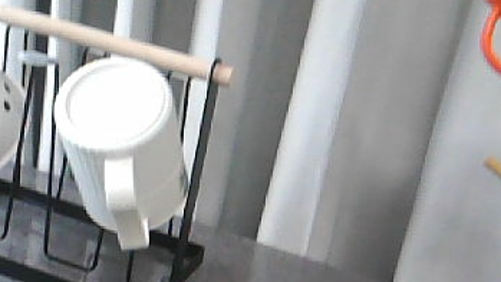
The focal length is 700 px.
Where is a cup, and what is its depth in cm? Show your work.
Location: (116, 121)
Edges: (97, 60), (154, 228)
Size in the image = sqrt((154 - 97)^2 + (228 - 60)^2) = 177 px
Actual size ≈ 12.1 cm
Distance from the camera = focal length * actual size / size in the image = 700 * 12.1 / 177 = 47.9 cm
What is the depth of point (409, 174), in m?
0.673
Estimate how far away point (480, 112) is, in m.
0.607
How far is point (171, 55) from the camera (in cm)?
49.6
